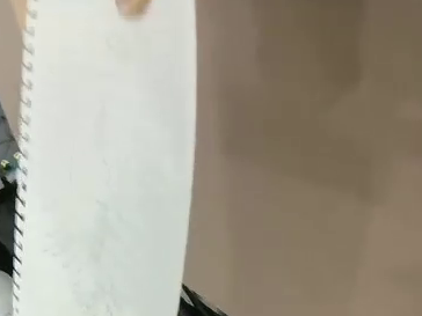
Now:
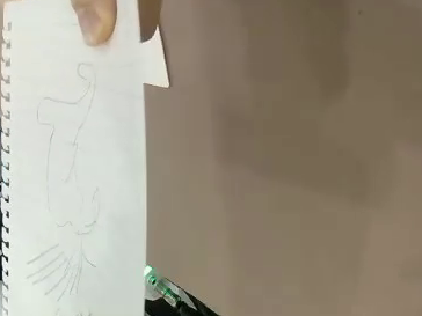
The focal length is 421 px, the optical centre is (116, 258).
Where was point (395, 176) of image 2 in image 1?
[411, 176]
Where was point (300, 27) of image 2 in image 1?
[321, 20]
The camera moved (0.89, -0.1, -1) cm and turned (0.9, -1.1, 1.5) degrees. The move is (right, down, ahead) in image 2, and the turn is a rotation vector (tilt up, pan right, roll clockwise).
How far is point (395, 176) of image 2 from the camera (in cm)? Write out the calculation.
Same point in image 1: (411, 176)
Lens distortion: too large to triangulate
Depth by eye ≈ 20.7 cm
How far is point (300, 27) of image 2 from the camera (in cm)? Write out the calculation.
Same point in image 1: (321, 20)
Lens distortion: too large to triangulate
Depth by eye ≈ 19.7 cm
